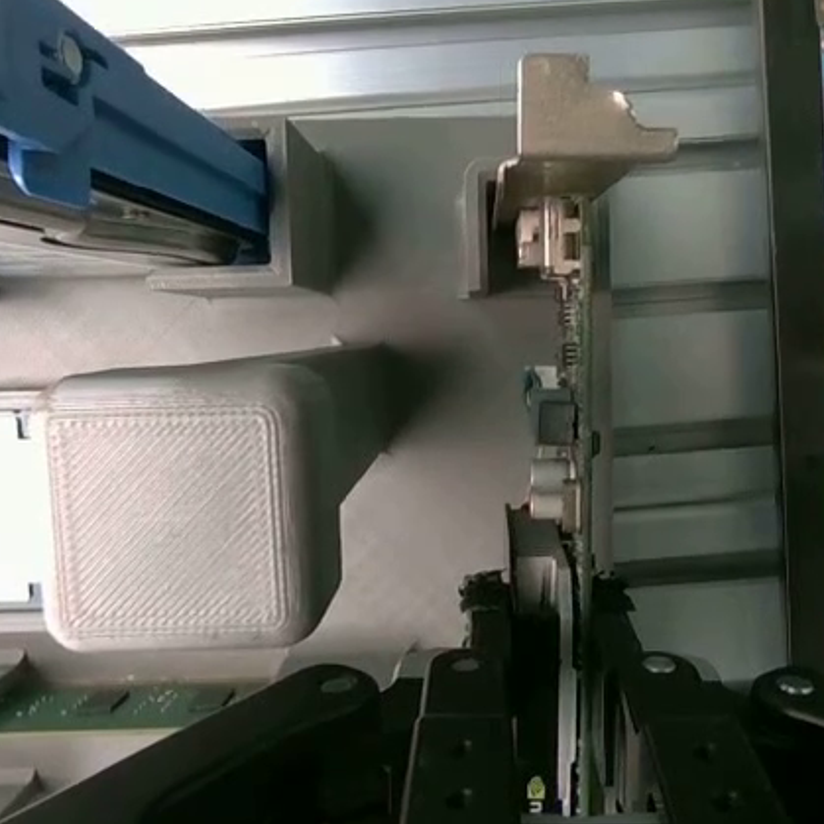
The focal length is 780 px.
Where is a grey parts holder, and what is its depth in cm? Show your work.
Position in the image: (199, 478)
Opposite edges: (210, 365), (225, 646)
Apparent size = √((225 − 210)² + (646 − 365)²) = 281 px
Physical size ≈ 2.8 cm
Distance = focal length × physical size ÷ apparent size = 780 × 2.8 ÷ 281 = 7.8 cm
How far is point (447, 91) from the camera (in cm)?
21.4
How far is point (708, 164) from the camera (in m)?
0.22
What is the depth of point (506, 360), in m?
0.21
